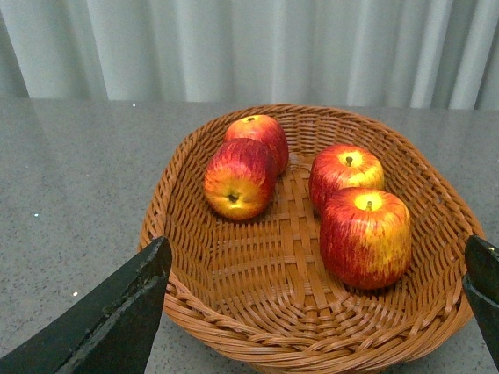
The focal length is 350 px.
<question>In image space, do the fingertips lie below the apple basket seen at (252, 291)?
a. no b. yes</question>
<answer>a. no</answer>
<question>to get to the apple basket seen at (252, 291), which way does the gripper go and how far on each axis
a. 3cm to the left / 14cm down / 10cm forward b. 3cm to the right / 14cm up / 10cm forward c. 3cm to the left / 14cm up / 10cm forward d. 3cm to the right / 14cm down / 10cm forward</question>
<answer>a. 3cm to the left / 14cm down / 10cm forward</answer>
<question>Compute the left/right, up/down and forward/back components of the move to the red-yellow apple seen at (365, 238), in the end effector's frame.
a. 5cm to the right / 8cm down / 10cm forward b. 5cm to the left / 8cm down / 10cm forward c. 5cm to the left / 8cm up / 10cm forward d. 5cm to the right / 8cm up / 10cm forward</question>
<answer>a. 5cm to the right / 8cm down / 10cm forward</answer>
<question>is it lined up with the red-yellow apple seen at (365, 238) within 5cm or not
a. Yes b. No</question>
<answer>b. No</answer>
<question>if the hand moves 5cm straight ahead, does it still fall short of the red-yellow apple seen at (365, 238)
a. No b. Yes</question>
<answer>b. Yes</answer>
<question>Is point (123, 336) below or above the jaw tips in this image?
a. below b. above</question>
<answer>a. below</answer>
